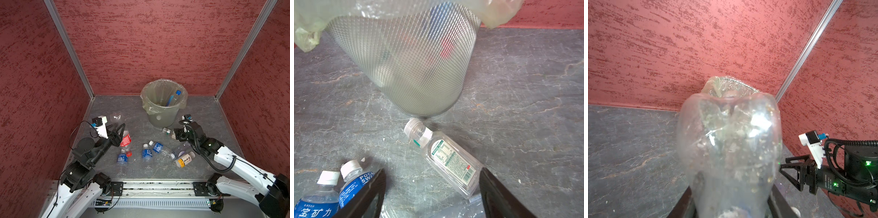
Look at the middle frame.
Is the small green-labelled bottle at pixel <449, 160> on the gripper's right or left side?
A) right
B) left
A) right
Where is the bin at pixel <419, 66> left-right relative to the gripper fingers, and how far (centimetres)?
left by 1.3 cm
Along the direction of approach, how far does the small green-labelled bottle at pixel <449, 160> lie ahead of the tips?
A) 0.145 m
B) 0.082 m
B) 0.082 m
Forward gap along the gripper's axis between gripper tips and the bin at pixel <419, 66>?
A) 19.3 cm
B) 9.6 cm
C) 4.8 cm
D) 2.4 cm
B) 9.6 cm
